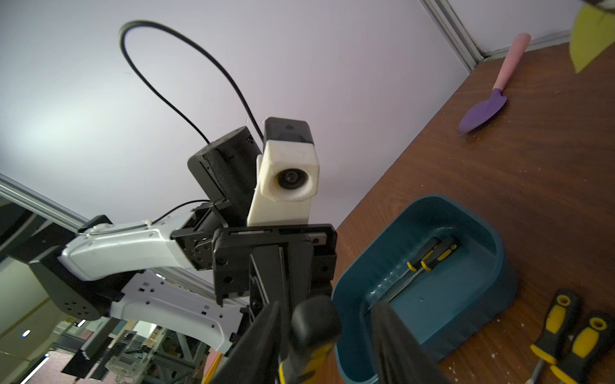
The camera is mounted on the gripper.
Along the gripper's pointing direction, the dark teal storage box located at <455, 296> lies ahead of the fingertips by 13.4 centimetres.
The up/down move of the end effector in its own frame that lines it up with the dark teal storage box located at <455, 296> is 14.9 centimetres down.
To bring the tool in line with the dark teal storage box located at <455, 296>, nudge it right.
